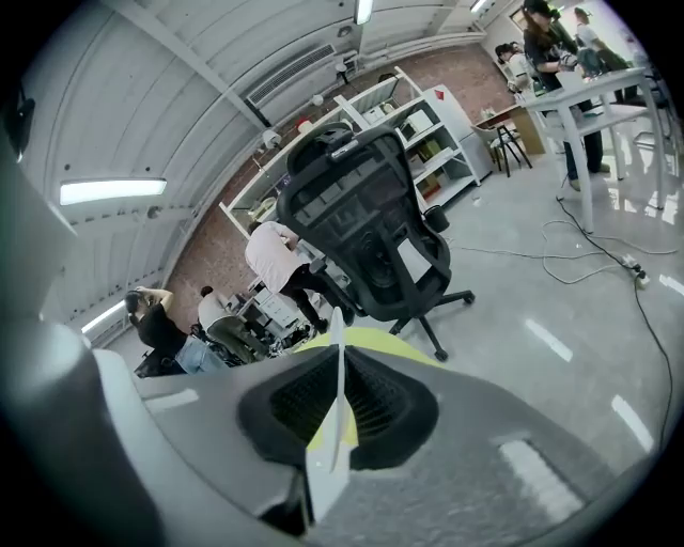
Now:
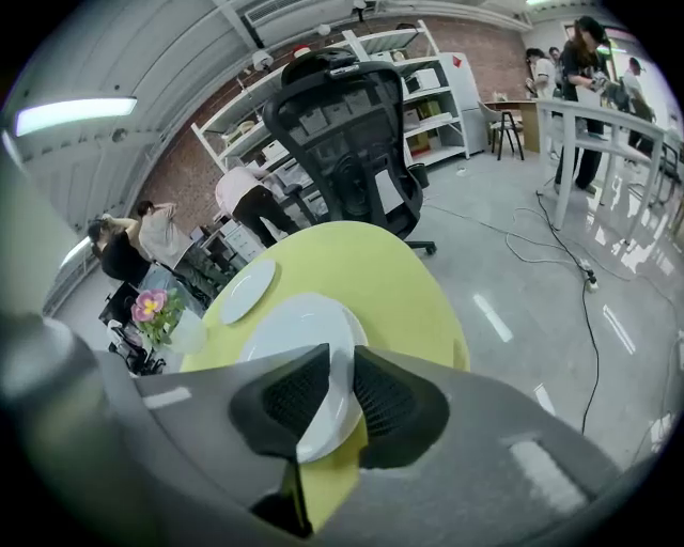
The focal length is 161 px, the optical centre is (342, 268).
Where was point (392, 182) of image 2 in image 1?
[416, 248]
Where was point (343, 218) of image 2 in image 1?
[372, 294]
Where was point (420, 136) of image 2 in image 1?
[428, 178]
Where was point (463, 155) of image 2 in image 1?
[474, 183]
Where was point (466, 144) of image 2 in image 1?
[473, 172]
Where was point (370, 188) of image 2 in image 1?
[394, 261]
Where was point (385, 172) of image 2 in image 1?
[406, 241]
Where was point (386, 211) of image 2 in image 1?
[415, 280]
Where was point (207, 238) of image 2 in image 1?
[243, 306]
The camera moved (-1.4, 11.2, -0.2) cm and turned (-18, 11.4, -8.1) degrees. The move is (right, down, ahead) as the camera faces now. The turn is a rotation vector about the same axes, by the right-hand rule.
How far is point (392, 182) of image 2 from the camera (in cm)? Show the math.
Match in image 1: (416, 248)
Lens distortion: too large to triangulate
Estimated depth ≈ 56.5 cm
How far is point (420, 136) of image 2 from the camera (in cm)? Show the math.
Match in image 1: (428, 178)
Lens distortion: too large to triangulate
Estimated depth ≈ 187.5 cm
